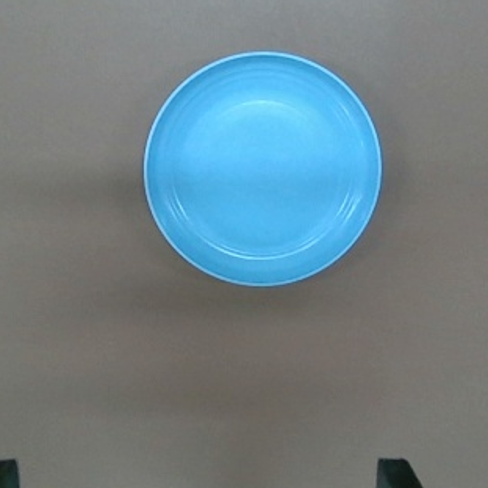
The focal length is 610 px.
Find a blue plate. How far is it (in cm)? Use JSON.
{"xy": [261, 166], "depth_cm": 52.0}
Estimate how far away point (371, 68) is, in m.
0.502
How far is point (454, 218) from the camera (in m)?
0.541
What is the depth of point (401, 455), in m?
0.615
